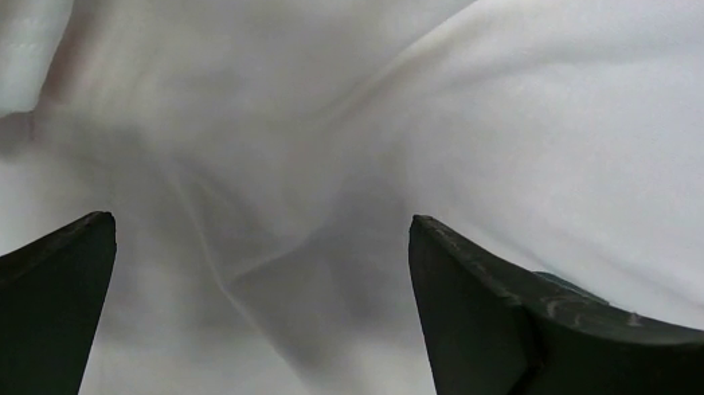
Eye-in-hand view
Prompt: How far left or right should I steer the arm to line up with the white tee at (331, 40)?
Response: right by 2.0 cm

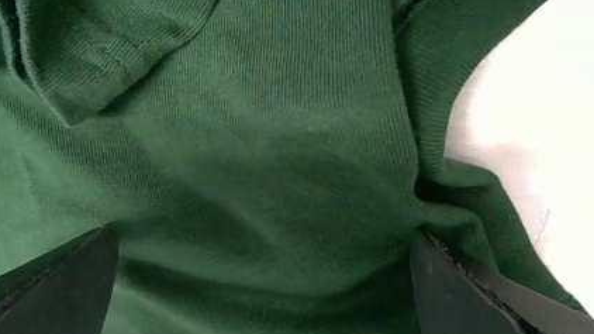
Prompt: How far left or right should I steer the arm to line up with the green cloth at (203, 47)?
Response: left by 1.3 cm

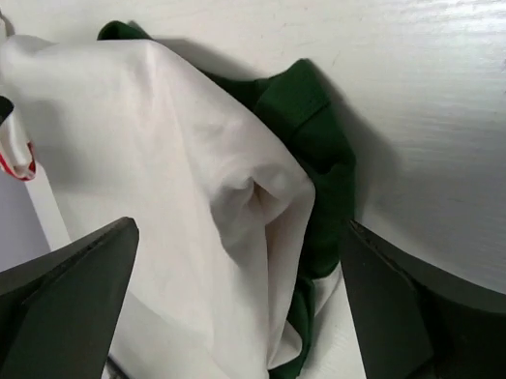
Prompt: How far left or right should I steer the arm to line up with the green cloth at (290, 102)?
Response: right by 2.2 cm

